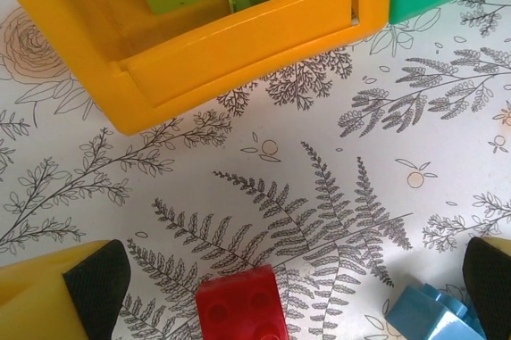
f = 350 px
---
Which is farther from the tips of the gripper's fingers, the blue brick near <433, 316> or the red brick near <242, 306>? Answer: the blue brick
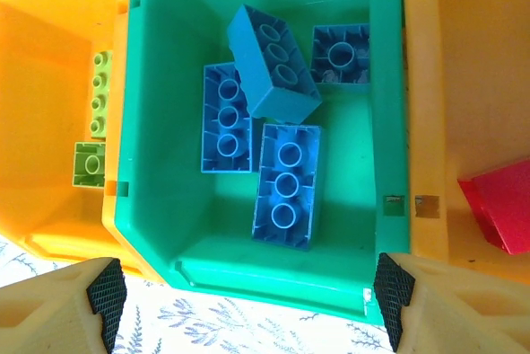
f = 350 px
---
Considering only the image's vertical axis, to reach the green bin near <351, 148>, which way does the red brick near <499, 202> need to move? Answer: up
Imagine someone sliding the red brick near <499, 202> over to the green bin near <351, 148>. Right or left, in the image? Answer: left
